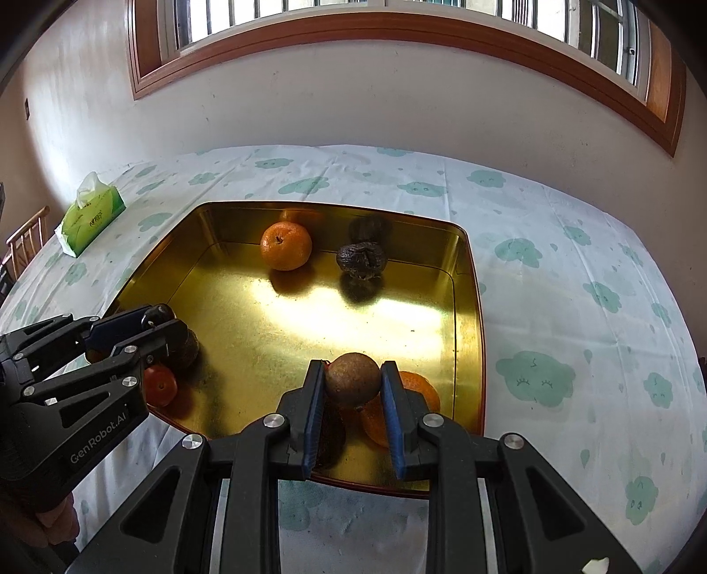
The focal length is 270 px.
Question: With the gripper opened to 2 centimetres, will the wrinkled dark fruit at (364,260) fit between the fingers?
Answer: No.

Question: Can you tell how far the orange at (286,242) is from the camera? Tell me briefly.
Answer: 19.9 centimetres.

